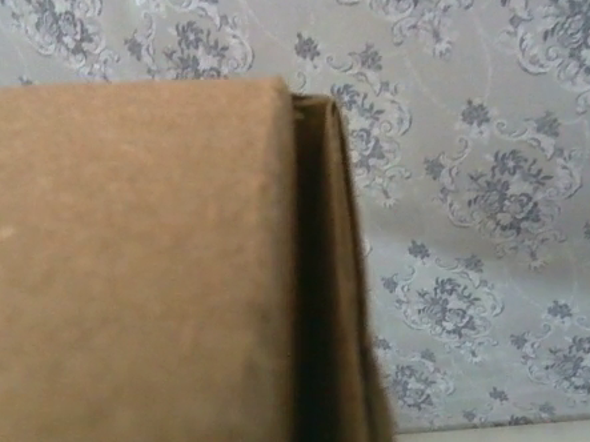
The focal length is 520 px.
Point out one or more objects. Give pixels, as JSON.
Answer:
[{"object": "box", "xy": [75, 336]}]

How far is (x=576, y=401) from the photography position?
328 mm

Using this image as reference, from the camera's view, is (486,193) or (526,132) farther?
(486,193)

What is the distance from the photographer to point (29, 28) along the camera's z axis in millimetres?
304

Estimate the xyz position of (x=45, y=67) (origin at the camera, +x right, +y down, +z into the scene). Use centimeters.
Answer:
(-15.0, -9.3, 31.6)

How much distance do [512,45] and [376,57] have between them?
59 millimetres

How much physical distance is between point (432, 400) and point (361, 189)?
0.179 meters

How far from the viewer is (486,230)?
0.928 ft

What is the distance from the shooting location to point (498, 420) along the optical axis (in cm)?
35.9

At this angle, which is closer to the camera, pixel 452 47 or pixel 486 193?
pixel 452 47

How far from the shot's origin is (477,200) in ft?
0.902

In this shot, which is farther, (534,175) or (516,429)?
(516,429)

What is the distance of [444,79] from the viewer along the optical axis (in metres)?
0.247

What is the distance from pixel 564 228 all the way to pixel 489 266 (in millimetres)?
45

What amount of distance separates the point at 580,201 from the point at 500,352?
0.116m

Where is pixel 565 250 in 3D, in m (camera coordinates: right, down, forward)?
(0.143, 0.016, 0.275)

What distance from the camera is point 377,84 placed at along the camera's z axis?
25.8 cm

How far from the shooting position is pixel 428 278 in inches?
12.33
